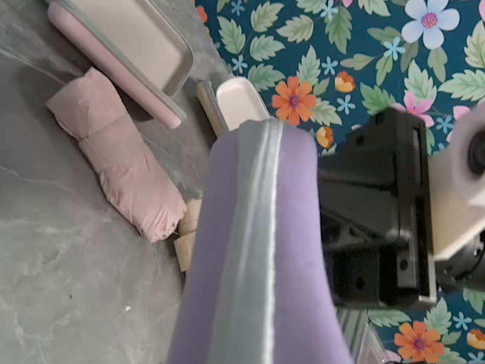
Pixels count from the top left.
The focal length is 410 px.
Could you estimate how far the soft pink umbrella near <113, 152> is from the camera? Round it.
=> Close to 37 cm.
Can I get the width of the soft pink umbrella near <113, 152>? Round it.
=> About 5 cm.
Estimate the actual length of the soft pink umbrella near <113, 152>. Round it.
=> It measures roughly 16 cm.
